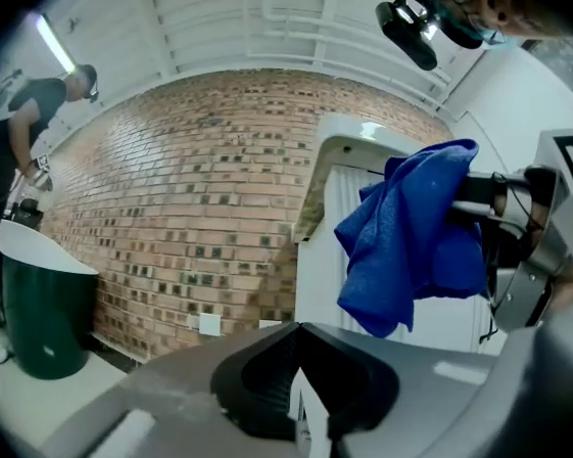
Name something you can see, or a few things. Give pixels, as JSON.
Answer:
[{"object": "dark bin", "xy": [46, 306]}, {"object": "cloth", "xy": [413, 239]}]

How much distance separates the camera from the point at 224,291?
565mm

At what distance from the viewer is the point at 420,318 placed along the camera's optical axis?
0.460 feet

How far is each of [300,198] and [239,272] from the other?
0.419 meters

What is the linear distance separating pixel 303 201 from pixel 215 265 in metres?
0.485

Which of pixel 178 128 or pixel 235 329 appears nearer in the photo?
pixel 235 329

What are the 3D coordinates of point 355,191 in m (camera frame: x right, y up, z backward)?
(0.087, 0.049, -0.183)

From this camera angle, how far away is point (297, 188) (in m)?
0.719

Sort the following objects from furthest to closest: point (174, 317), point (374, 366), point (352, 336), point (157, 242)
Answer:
point (157, 242)
point (174, 317)
point (352, 336)
point (374, 366)

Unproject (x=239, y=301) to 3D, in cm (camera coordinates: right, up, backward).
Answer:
(-18.9, -28.2, -55.6)

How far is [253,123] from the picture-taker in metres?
0.859

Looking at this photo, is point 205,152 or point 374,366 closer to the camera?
point 374,366

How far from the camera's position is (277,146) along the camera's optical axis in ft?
2.618

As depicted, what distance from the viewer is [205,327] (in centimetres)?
51.2

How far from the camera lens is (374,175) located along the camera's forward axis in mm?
195

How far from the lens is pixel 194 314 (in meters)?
0.529

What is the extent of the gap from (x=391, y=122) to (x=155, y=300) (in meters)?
1.906

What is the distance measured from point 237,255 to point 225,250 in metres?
0.057
